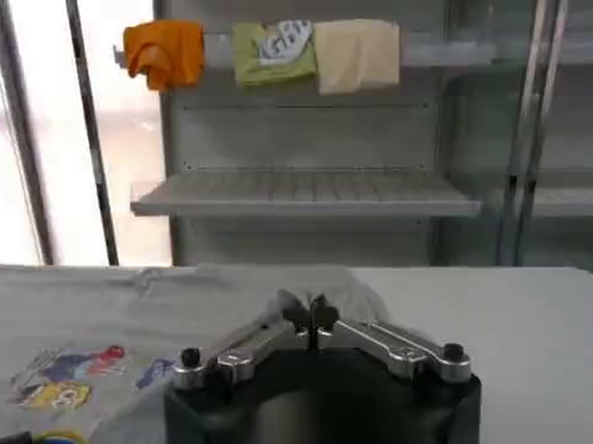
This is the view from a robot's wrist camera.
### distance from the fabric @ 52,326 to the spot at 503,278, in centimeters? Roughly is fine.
49 centimeters

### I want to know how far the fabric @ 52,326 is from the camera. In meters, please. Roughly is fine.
0.38 meters

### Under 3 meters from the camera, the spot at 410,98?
Yes

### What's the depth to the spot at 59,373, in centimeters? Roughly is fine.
32 centimeters

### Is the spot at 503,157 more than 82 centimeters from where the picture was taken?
Yes

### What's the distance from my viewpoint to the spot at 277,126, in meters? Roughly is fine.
1.33 meters

